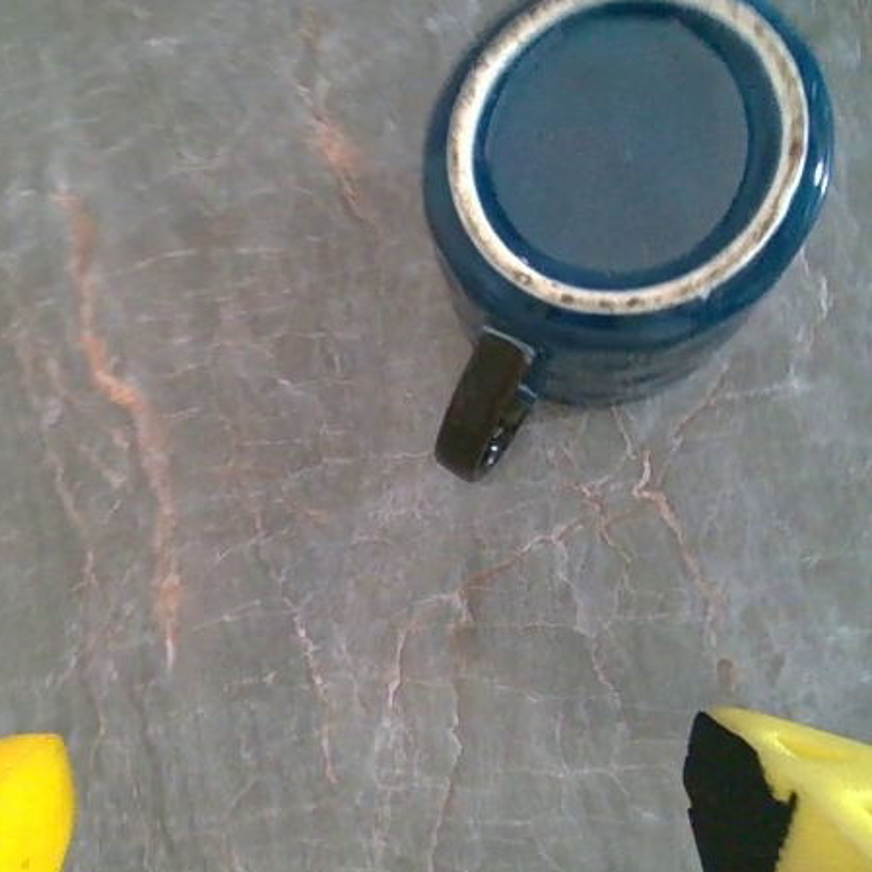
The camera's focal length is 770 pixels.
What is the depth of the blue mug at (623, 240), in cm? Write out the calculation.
True size ≈ 7.4 cm
Endpoints: (436, 240), (803, 240)
Size in the image = 803 - 436 = 367 px
Depth = focal length * true size / size in the image = 770 * 7.4 / 367 = 15.5 cm
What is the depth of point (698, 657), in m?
0.226
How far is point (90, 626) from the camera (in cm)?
27.3
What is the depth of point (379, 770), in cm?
24.7
